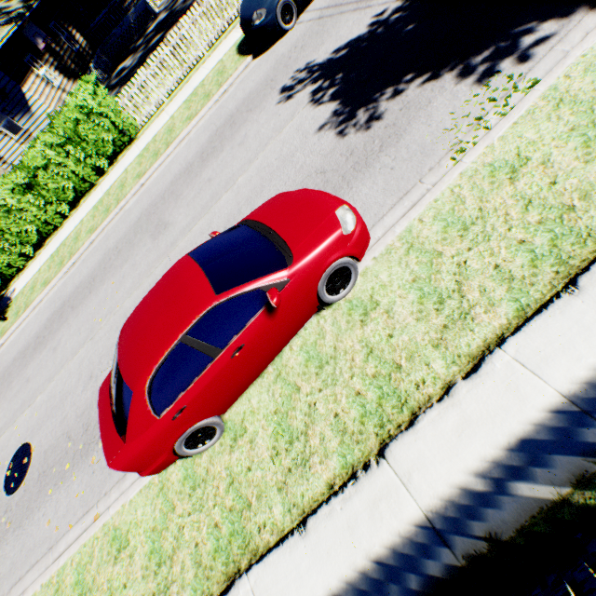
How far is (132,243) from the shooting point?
8953 millimetres

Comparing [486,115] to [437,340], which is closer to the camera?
[437,340]

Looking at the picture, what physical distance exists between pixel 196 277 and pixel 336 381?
2.30 m

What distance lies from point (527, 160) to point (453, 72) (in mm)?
2579

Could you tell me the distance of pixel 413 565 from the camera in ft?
9.52

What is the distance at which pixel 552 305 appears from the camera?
3145 mm

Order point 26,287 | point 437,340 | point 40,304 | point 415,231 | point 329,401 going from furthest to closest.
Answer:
point 26,287, point 40,304, point 415,231, point 329,401, point 437,340

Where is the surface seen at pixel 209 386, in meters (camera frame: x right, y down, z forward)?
(-1.14, 1.15, 3.86)

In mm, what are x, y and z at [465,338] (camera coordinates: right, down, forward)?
(1925, 466, 3432)

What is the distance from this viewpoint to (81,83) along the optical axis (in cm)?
1129

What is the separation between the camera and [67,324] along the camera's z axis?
29.6 feet

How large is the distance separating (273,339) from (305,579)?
106 inches

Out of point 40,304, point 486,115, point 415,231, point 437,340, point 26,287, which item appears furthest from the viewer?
point 26,287

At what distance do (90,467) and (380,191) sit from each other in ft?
25.2

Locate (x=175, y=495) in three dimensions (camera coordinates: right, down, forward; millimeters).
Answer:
(-1880, 3038, 4574)

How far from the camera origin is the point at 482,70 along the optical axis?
194 inches

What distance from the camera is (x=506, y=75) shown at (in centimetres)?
467

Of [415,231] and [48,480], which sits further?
[48,480]

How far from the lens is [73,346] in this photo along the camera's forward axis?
8289 millimetres

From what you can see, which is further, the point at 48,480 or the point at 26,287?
the point at 26,287

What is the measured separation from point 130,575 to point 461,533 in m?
4.73

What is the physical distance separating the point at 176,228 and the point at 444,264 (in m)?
6.73

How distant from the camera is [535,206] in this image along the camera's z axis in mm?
3607
